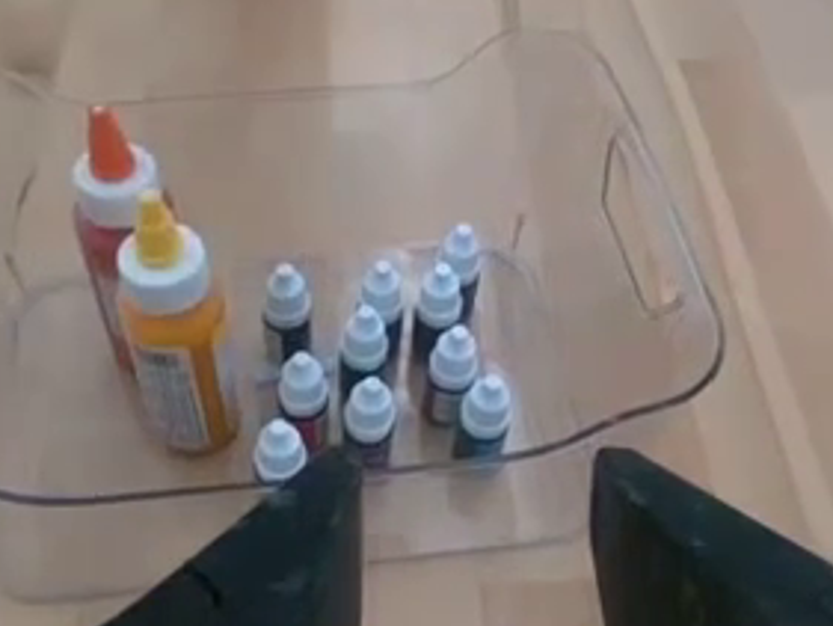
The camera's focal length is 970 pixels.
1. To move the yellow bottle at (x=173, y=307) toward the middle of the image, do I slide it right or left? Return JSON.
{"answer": "right"}
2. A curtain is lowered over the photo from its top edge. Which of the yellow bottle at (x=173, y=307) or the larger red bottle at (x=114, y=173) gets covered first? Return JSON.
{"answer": "the larger red bottle"}
